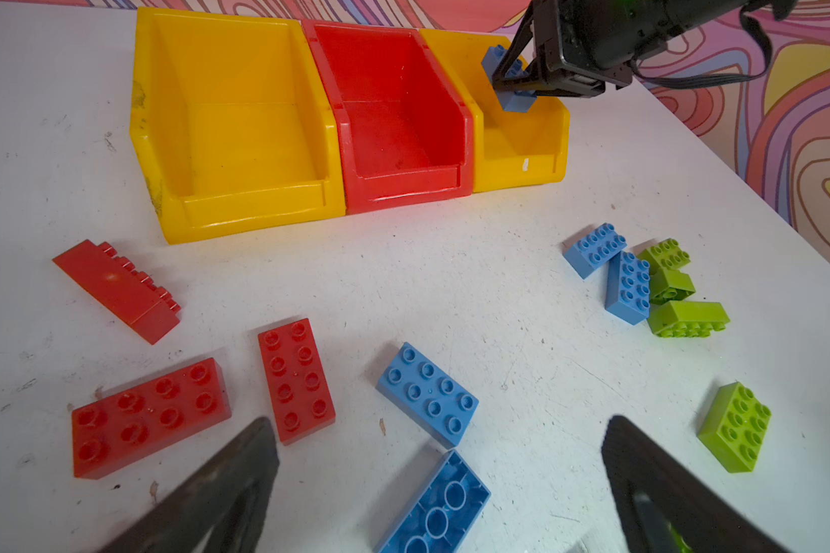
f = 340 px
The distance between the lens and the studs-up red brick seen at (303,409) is 0.20 m.
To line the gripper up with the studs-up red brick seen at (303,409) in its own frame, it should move 0.08 m left and 0.09 m down.
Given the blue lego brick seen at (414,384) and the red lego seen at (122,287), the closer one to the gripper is the blue lego brick.
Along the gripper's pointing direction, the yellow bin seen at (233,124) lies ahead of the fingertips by 0.28 m.
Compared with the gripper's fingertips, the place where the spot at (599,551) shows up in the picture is lower.
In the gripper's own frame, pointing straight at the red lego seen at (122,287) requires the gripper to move down.
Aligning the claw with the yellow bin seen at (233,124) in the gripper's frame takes 0.19 m left and 0.04 m up.
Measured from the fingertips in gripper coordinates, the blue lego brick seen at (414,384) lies 0.01 m left, 0.09 m down and 0.10 m forward.
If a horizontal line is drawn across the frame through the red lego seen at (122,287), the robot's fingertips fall below it.
